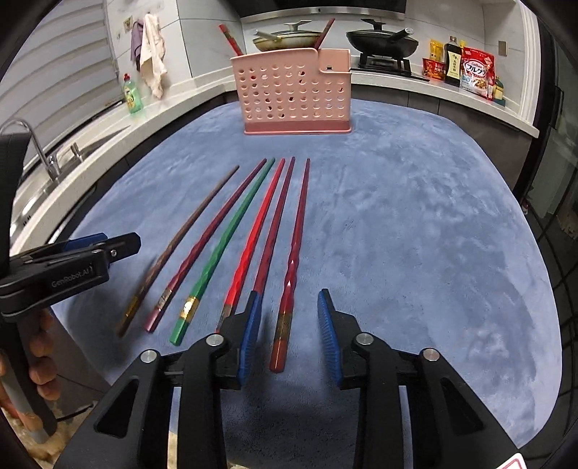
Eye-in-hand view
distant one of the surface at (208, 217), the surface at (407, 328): the surface at (208, 217)
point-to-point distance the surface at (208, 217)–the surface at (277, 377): 16.6 cm
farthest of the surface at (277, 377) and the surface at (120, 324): the surface at (120, 324)
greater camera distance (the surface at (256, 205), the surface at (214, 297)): the surface at (256, 205)
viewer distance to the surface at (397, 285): 15.1 cm
